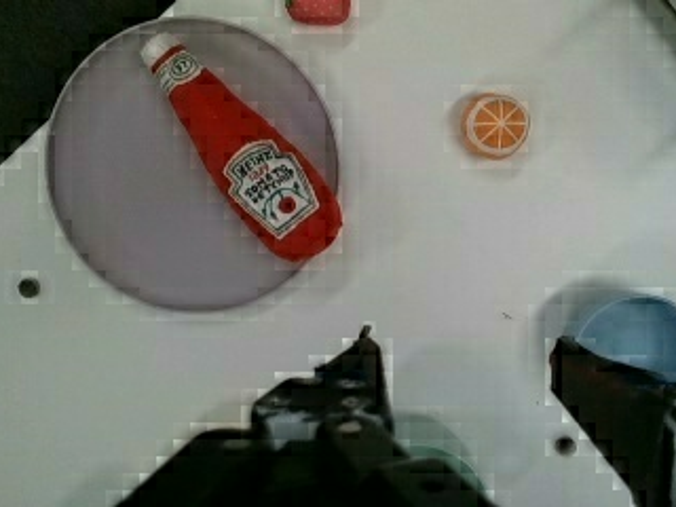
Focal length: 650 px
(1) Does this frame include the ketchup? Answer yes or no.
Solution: yes
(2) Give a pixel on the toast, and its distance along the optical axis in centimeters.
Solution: I can't see the toast here.
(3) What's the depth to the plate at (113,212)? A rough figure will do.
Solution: The distance from the camera to the plate at (113,212) comes out to 56 cm.
